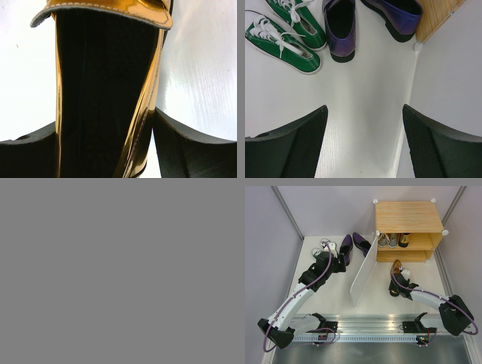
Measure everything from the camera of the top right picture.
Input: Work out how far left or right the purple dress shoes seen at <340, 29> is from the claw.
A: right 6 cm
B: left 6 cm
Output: B
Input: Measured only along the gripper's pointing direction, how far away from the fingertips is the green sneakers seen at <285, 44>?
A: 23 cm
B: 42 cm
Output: A
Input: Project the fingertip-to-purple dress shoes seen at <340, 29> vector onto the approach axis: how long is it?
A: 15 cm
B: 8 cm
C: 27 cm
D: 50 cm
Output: C
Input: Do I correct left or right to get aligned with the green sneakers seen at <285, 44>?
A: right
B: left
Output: B
